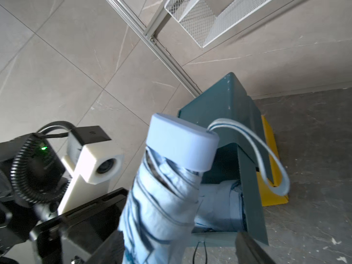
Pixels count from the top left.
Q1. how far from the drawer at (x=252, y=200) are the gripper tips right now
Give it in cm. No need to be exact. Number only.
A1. 17

